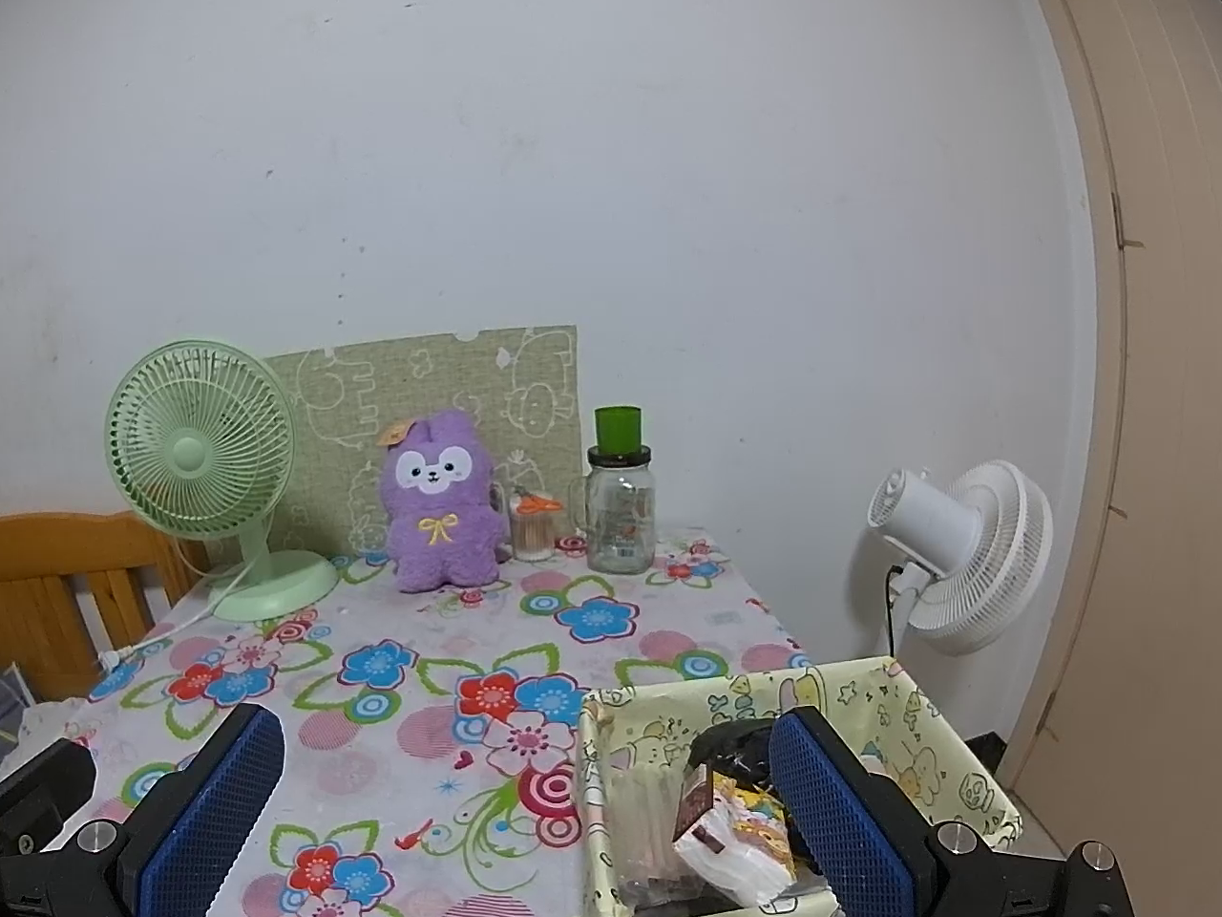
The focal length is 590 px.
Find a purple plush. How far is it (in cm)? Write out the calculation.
Pixel: (447, 532)
Edge pixels: (386, 509), (489, 494)
Apparent size = √((489 − 386)² + (509 − 494)²) = 104 px
Real size ≈ 12.3 cm
Distance from the camera = focal length × real size / apparent size = 590 × 12.3 / 104 = 69.8 cm
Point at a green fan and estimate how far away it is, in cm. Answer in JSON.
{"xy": [198, 420], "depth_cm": 51.2}
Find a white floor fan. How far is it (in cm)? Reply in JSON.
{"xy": [978, 541], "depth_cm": 62.5}
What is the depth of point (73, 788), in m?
0.11
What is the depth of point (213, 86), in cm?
55.1
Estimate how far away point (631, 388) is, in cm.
75.1
